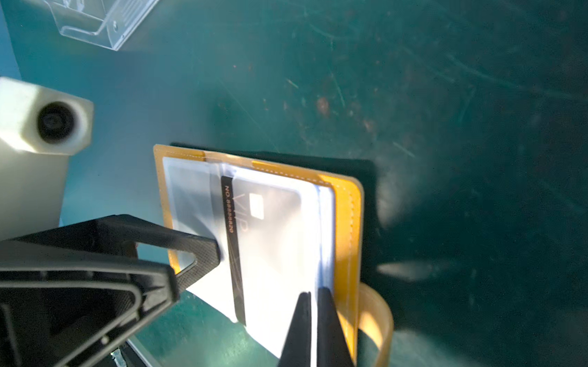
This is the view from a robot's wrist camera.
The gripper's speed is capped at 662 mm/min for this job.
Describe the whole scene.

An open holder with yellow-orange stitched edges lies on a scuffed dark green surface, with a pale card bearing a dark stripe inside it. Black gripper parts reach in from the left and the bottom, next to a white part with a dark round opening. A clear plastic item sits near the top left.

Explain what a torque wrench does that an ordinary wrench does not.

A torque wrench lets you tighten a fastener to a chosen torque.

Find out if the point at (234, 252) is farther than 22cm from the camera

no

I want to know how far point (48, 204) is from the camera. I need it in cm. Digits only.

14.3

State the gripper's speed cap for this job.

The gripper's speed is capped at 662 mm/min.

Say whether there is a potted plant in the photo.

No, there is no potted plant in view.

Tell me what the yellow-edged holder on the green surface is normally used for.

It is normally used for keeping cards together and protected.

